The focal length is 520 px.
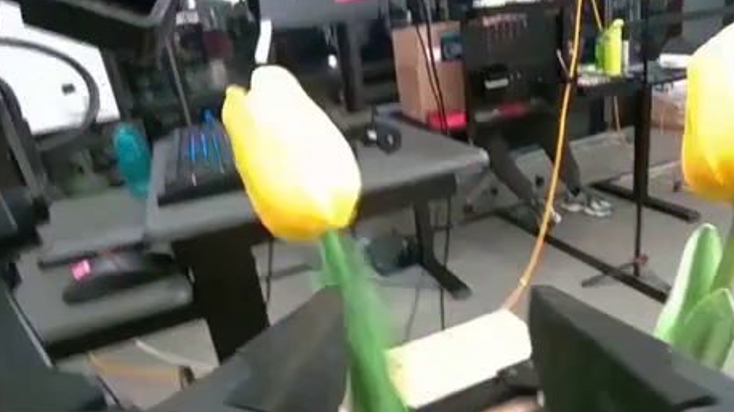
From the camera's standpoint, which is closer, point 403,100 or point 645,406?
point 645,406

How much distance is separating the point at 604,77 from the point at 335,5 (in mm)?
1926

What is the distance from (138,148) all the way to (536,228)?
217.7 cm

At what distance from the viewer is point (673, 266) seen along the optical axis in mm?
2163

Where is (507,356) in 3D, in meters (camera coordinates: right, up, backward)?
(0.136, -0.146, -0.491)

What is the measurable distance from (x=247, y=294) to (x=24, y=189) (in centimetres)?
43.1

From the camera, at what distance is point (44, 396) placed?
11.04 inches

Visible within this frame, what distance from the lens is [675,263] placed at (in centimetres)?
217.5

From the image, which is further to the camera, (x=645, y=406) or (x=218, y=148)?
(x=218, y=148)

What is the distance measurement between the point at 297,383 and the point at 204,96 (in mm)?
3240

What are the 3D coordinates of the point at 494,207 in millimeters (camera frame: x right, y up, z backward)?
(756, -10, -3035)

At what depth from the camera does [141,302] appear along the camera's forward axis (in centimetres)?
63.5

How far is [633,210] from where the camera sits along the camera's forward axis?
2756 mm

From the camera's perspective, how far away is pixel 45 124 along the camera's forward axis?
8.014 ft

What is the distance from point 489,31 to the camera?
1.872m

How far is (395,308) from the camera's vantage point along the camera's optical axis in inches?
85.00

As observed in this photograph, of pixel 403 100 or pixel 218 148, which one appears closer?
pixel 218 148

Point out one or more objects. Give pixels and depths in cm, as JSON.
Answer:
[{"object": "yellow tulip", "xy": [290, 154], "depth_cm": 12.5}]
